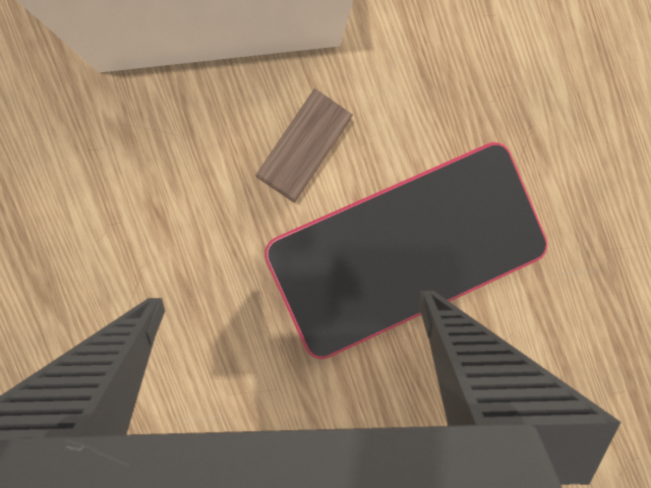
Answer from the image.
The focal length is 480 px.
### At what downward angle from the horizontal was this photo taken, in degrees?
Approximately 85°

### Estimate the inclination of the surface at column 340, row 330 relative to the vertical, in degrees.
Approximately 90°

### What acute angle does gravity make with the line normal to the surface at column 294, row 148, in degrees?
Approximately 0°

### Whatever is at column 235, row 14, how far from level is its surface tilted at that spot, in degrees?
Approximately 90°

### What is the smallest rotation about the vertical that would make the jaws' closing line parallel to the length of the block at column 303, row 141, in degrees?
Approximately 55°

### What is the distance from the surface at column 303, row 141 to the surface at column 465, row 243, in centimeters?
Approximately 11 centimetres

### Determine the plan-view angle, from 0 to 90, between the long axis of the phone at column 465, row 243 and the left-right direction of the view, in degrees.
Approximately 24°

